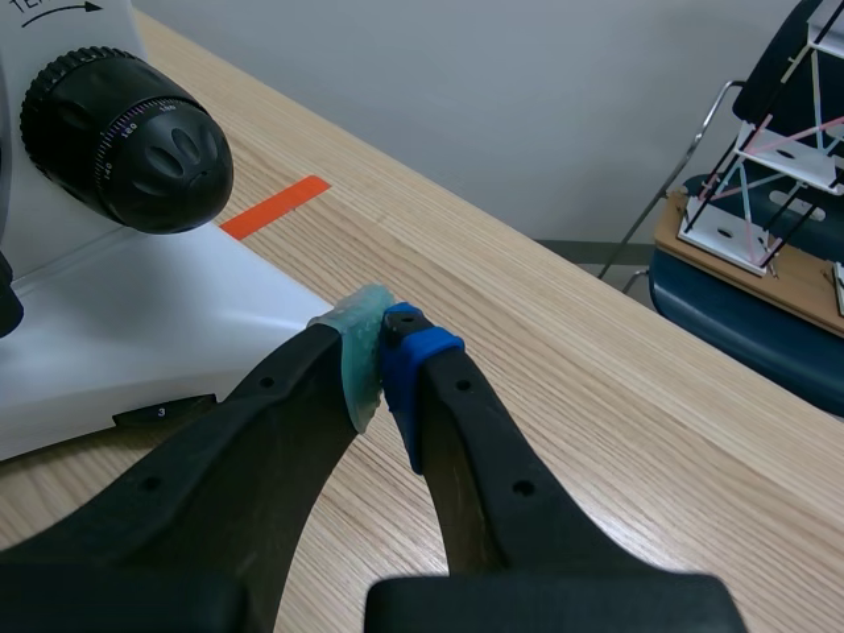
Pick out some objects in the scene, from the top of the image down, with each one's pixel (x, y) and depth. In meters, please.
orange tape strip: [241, 226], 0.345 m
brown wooden board: [803, 286], 0.830 m
white microscope: [121, 301], 0.218 m
blue chair: [806, 360], 0.755 m

